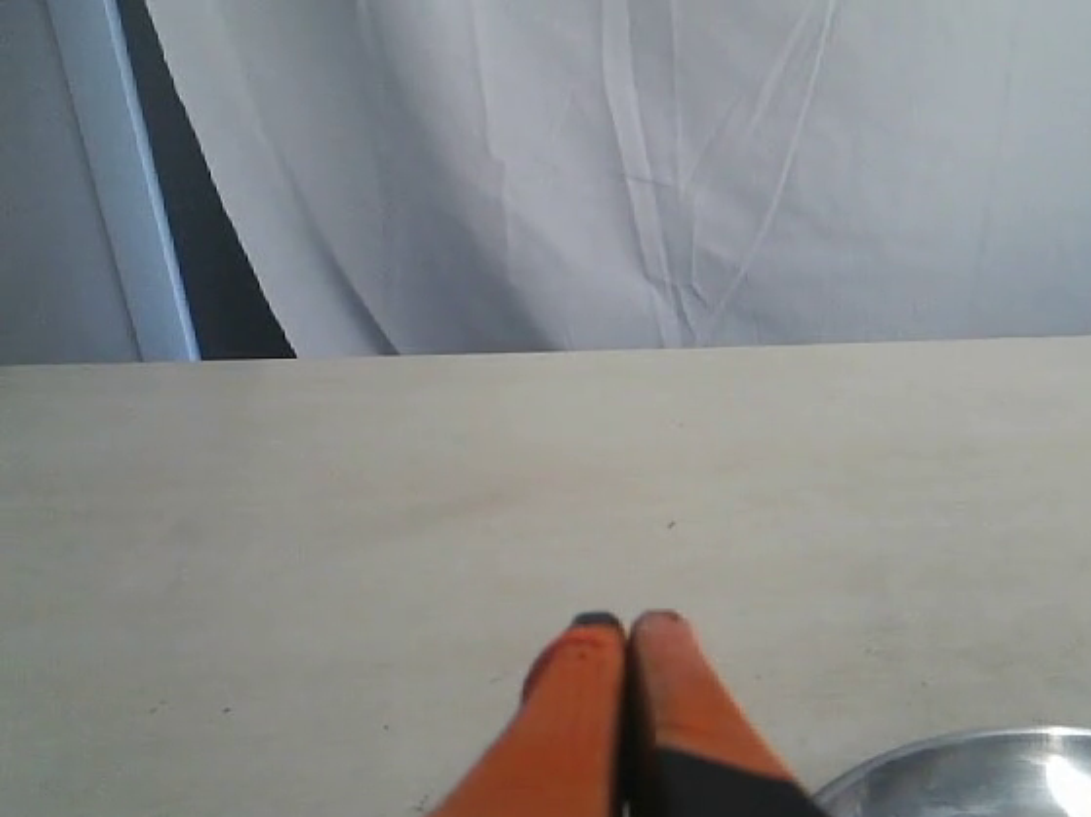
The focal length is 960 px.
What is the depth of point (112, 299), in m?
1.005
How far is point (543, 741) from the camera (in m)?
0.084
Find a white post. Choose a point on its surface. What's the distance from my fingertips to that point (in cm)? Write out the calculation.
Where the fingertips would meet: pixel (635, 679), depth: about 12.0 cm
White post: pixel (121, 186), depth: about 99.5 cm
Forward = object depth - fingertip depth = 99.5 - 12.0 = 87.5 cm
Right of the fingertips: about -51.4 cm
Down from the fingertips: about -27.6 cm
Straight-line distance = sqrt(forward^2 + right^2 + down^2) = sqrt(87.5^2 + (-51.4)^2 + (-27.6)^2) = 105.2 cm
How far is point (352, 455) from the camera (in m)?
0.559
